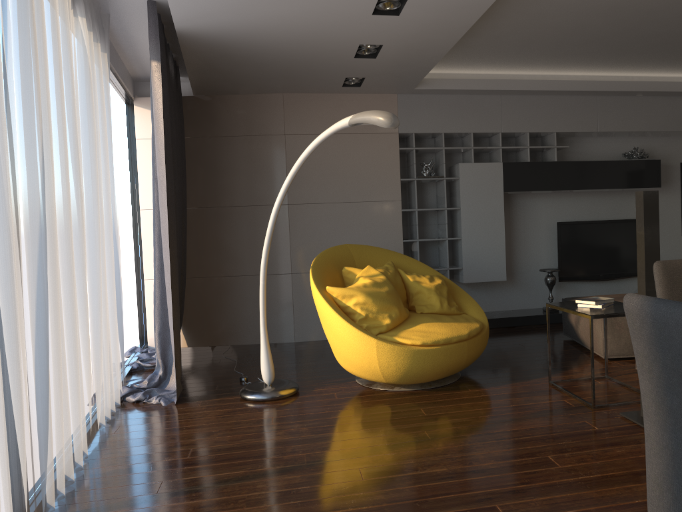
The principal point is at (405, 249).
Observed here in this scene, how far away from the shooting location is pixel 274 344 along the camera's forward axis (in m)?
5.88

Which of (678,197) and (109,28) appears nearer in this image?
(109,28)

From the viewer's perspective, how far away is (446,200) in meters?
6.21

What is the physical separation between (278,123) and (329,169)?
0.67m

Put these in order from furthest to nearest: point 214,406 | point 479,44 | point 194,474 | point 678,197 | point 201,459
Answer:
point 678,197, point 479,44, point 214,406, point 201,459, point 194,474

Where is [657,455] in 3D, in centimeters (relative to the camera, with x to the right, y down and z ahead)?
(55, 45, 128)

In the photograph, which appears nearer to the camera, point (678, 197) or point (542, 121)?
point (542, 121)

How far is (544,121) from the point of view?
21.0ft

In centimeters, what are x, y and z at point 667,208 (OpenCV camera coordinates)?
(322, -51, 719)

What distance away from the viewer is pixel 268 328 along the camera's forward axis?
5.91 metres

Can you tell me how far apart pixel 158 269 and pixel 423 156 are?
128 inches

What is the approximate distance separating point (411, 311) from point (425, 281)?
260 mm

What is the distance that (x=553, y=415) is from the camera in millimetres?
3409

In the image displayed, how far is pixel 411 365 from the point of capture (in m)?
3.76

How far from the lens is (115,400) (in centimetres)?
386

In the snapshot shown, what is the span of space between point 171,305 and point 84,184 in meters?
0.96

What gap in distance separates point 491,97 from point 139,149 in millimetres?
3639

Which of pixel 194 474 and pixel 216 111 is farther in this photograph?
pixel 216 111

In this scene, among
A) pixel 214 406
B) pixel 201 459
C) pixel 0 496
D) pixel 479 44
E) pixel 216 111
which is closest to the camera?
pixel 0 496

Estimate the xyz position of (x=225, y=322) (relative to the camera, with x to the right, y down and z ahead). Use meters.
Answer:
(-1.81, 0.73, 5.90)

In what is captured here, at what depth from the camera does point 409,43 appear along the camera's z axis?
4.40 metres

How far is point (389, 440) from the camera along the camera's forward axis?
10.2 feet

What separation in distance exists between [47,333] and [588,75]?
5.75 m
